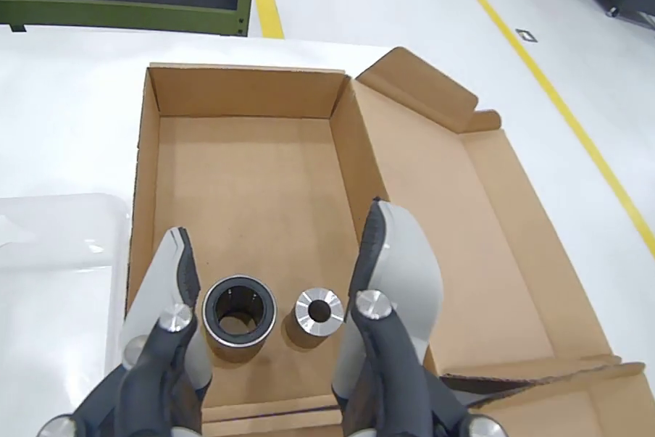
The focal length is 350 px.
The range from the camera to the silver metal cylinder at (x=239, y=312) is 29 cm.
